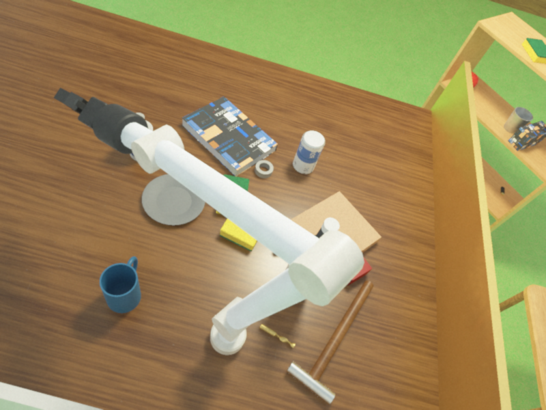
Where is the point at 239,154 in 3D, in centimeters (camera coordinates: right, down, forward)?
(-9.6, -14.3, 116.5)

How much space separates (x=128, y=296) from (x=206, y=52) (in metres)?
0.936

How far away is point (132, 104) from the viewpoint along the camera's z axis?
4.042ft

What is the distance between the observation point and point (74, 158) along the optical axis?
1089mm

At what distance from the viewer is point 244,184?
3.658 ft

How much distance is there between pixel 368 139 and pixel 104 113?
88.6 cm

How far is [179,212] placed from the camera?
3.467ft

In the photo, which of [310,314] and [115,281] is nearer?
[115,281]

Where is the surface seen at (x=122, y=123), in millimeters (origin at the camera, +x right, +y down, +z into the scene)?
(-254, -137, 688)

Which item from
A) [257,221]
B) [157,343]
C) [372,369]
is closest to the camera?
[257,221]

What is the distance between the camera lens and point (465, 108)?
48.04 inches

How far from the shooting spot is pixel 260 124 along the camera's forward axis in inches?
50.79

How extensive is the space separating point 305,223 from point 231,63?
2.230 ft

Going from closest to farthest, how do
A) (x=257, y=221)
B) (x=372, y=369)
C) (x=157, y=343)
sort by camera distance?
(x=257, y=221) < (x=157, y=343) < (x=372, y=369)

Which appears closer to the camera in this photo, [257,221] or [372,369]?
[257,221]

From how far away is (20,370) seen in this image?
31.45 inches

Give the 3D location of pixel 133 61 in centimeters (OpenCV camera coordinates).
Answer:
(-45.6, -46.8, 133.6)

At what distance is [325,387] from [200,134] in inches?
29.16

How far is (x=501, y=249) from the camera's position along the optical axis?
206.9 cm

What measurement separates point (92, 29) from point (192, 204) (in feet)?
2.554

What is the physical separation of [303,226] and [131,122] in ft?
1.746

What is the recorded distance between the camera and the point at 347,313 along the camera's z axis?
97.3 centimetres
